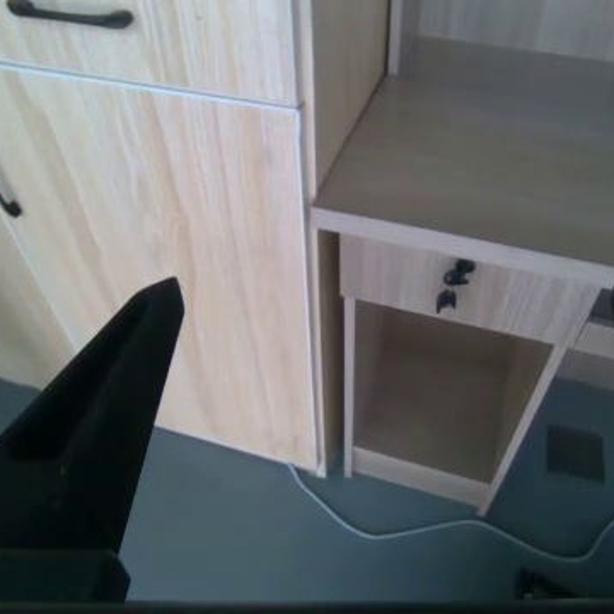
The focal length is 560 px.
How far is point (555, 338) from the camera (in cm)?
61.9
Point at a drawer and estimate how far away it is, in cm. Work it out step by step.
Location: (522, 304)
Opposite edges: (341, 263), (586, 317)
Size in the image = sqrt((586 - 341)^2 + (317 - 263)^2) = 251 px
True size: about 26.8 cm
Distance = focal length * true size / size in the image = 560 * 26.8 / 251 = 59.8 cm
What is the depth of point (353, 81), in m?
0.605
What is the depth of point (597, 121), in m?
0.669
